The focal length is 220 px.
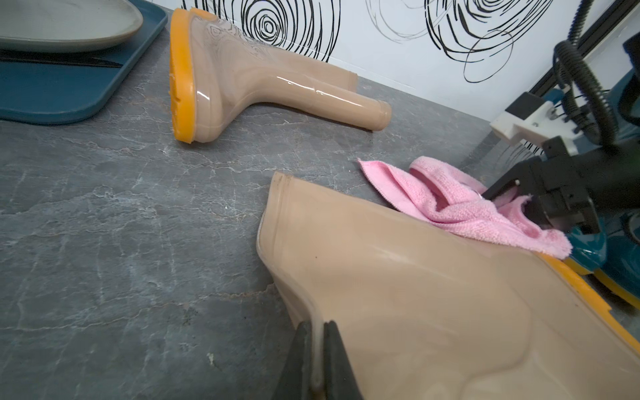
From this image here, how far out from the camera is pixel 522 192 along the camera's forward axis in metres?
0.23

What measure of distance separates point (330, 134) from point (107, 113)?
0.789 feet

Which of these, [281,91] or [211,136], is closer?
[211,136]

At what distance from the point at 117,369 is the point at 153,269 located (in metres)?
0.05

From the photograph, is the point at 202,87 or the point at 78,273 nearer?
the point at 78,273

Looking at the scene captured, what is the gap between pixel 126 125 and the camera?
0.21 m

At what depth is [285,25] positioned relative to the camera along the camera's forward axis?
0.48 metres

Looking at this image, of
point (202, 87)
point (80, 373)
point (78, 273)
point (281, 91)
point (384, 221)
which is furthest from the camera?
point (281, 91)

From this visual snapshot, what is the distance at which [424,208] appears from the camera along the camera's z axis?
25.4 cm

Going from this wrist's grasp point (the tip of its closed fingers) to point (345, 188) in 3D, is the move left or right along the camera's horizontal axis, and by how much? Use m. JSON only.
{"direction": "right", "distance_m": 0.031}

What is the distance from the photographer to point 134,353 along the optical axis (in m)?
0.12

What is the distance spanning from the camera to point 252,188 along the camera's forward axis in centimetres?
20.9

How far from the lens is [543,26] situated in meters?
0.55

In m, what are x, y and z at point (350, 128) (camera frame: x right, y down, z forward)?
(0.050, -0.106, 0.347)

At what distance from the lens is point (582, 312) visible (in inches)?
8.95

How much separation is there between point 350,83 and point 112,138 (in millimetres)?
348

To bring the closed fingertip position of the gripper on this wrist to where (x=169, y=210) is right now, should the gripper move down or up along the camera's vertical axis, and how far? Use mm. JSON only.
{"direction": "up", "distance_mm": 44}

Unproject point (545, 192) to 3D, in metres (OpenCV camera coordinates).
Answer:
(0.221, -0.009, 0.217)

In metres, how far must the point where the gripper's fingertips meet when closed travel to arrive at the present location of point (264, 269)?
0.08

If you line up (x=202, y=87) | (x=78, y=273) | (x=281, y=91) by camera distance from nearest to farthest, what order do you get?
(x=78, y=273)
(x=202, y=87)
(x=281, y=91)

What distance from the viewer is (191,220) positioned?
17.1 centimetres

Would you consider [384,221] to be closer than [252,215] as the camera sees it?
No

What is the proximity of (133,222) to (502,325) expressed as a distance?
0.29 meters

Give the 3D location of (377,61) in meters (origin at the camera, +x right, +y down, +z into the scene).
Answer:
(0.146, -0.326, 0.553)

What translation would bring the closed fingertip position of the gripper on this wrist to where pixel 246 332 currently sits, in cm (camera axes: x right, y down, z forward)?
(-4.5, 2.5, 4.3)

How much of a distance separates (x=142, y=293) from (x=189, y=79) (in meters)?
0.14

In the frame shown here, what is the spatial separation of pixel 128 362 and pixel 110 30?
32.7 cm
